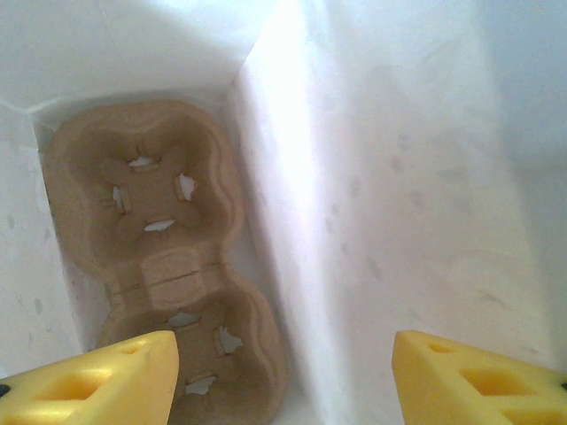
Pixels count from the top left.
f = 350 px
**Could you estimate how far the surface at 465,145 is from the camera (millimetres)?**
68 millimetres

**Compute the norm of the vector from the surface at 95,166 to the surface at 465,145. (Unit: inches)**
8.3 inches

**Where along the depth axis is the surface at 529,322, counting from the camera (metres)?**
0.066 metres

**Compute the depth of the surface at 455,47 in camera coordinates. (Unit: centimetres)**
6.3 centimetres

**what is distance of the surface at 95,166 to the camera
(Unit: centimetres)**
21.4 centimetres

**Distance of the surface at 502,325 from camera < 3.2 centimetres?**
no

